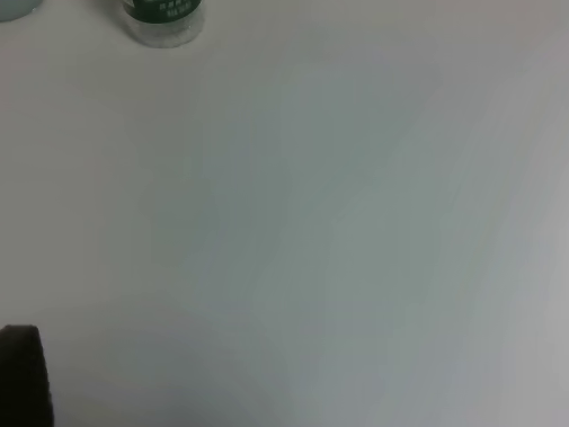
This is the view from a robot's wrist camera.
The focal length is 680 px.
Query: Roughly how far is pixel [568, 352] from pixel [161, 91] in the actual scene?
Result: 30.3 centimeters
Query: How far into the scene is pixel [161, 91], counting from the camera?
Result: 47.1 centimeters
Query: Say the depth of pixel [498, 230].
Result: 39.1 centimeters
